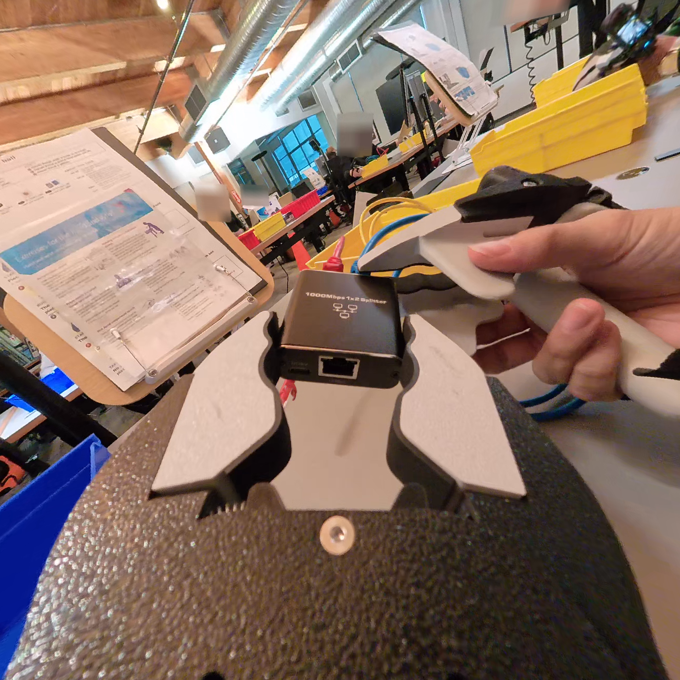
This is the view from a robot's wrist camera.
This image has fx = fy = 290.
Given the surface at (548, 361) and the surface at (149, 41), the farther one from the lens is the surface at (149, 41).
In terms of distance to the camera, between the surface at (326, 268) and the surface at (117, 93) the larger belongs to the surface at (117, 93).
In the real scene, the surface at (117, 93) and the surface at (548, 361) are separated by 6.59 m, point to point.
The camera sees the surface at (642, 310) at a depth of 0.14 m.
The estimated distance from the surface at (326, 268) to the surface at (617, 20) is 1.12 m.
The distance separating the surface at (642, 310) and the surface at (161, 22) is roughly 5.89 m.
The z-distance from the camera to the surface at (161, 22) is 3.65 m.
